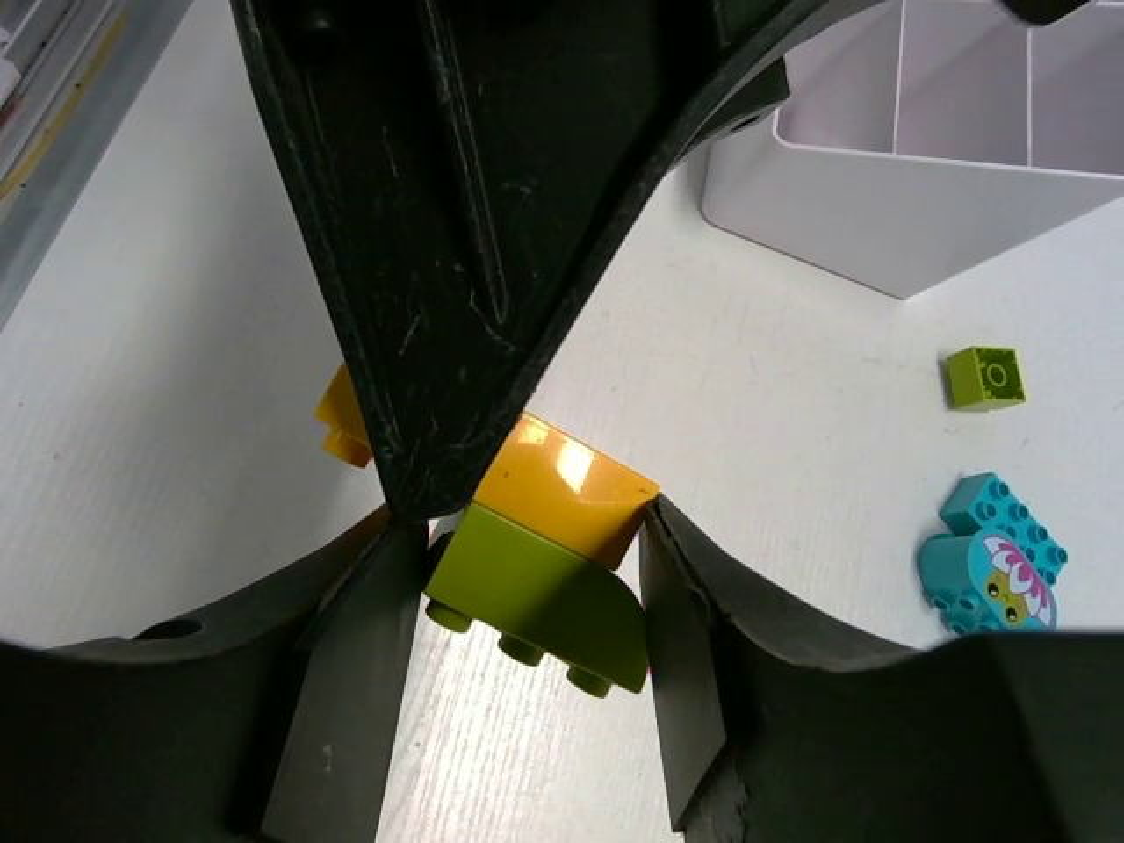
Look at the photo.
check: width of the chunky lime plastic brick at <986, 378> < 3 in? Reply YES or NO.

YES

